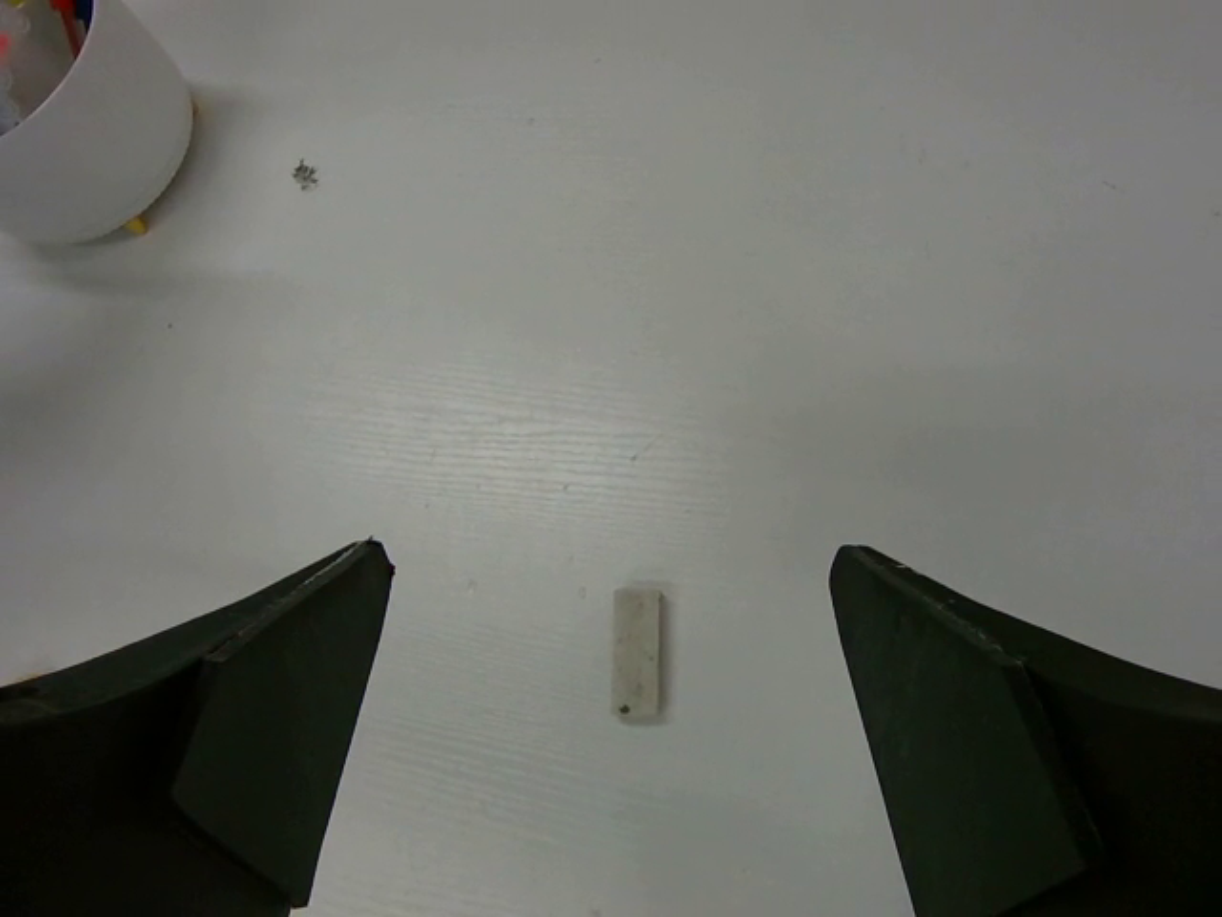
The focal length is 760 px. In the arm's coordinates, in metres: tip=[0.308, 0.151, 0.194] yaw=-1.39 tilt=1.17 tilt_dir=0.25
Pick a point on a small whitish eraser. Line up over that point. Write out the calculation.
Small whitish eraser: pixel (638, 606)
Where the gripper would land: (682, 635)
Offset right in the image ≈ -0.018 m
Offset up in the image ≈ 0.012 m
Image right, in the arm's axes = (cos(yaw), sin(yaw)) = (cos(-1.39), sin(-1.39)) = (0.180, -0.984)
Image up, in the arm's axes = (-sin(yaw), cos(yaw)) = (0.984, 0.180)
Move = offset right × image right + offset up × image up = -0.018 × (0.180, -0.984) + 0.012 × (0.984, 0.180) = (0.009, 0.020) m
New position = tip + move = (0.308, 0.151) + (0.009, 0.020) = (0.317, 0.171) m
Distance to move = √(0.009² + 0.020²) = 0.022 m
Lined up before the move (within 0.02 m)? 0.022 ≥ 0.02, so no
